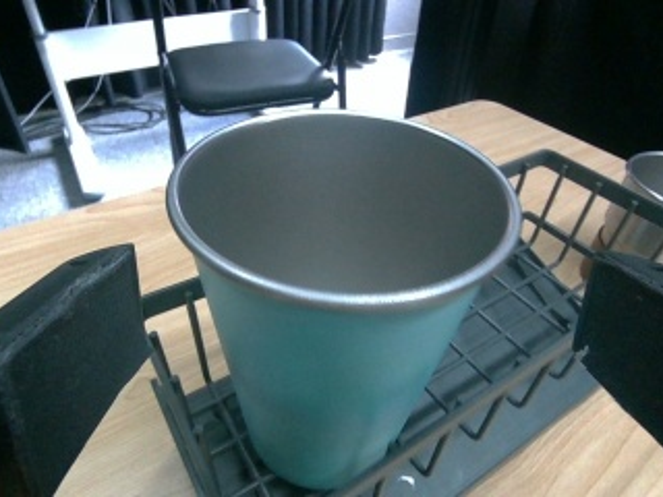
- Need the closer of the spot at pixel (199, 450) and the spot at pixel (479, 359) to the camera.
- The spot at pixel (199, 450).
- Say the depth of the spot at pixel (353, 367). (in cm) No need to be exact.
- Roughly 10 cm.
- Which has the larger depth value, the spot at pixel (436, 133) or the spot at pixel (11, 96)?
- The spot at pixel (11, 96).
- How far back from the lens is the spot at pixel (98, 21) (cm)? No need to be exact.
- Roughly 164 cm.
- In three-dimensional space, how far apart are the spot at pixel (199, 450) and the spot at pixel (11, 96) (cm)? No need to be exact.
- Roughly 207 cm.
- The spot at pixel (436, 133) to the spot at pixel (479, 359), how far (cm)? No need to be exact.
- Roughly 14 cm.
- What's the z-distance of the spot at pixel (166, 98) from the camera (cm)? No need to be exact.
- Roughly 99 cm.
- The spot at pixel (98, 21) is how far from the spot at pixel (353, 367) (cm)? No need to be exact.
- Roughly 197 cm.
